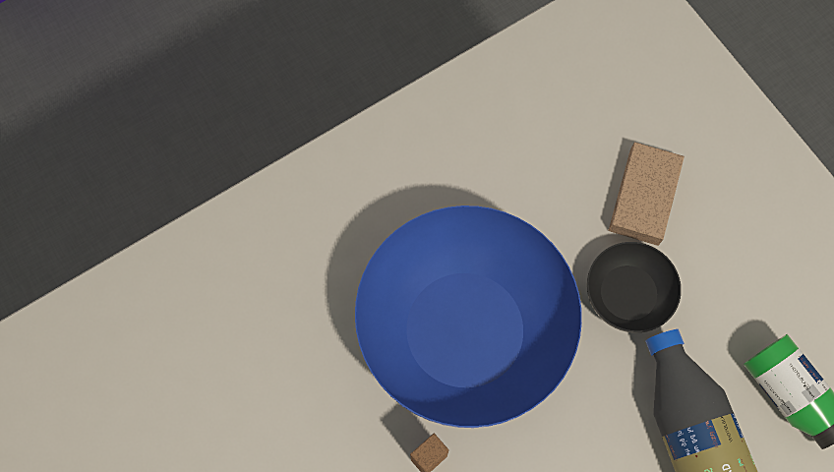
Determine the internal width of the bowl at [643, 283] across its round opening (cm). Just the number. 8.1
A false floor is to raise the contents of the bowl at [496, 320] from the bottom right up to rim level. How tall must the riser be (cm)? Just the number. 6.6
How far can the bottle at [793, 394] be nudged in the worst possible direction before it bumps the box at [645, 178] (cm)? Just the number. 12.9
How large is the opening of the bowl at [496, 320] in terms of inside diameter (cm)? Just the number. 18.7
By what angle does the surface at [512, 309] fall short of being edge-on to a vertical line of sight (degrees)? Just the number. 89
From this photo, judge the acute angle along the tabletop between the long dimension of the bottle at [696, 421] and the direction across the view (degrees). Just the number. 73
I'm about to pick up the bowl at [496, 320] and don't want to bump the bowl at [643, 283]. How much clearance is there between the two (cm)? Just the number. 3.0
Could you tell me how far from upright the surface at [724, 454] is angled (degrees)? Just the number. 86
